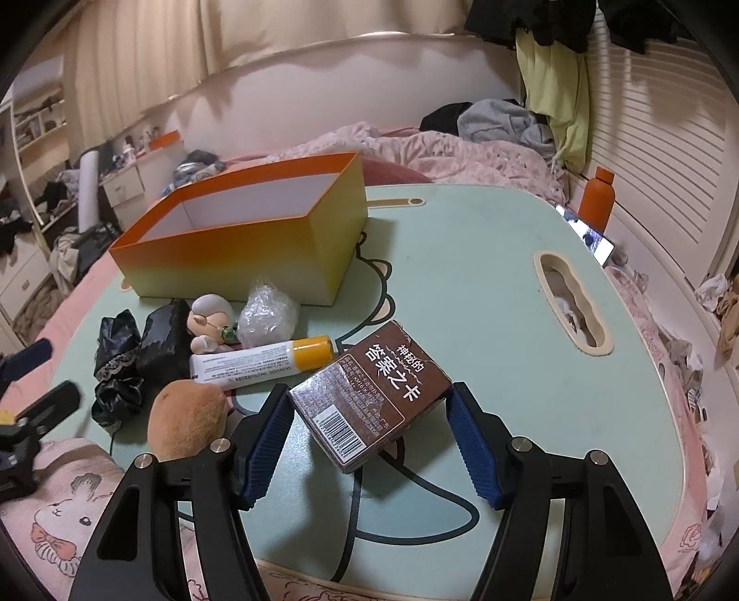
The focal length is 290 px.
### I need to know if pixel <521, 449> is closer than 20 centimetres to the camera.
Yep

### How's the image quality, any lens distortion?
The scene is readable but a bit soft, with strong wide-angle distortion and dark corners.

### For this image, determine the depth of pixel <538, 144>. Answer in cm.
71.9 centimetres

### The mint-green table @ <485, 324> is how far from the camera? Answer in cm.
16.4 centimetres

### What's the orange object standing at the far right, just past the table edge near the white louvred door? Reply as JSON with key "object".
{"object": "bottle"}

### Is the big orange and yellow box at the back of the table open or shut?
open, no lid on

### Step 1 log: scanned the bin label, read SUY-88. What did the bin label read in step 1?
SUY-88

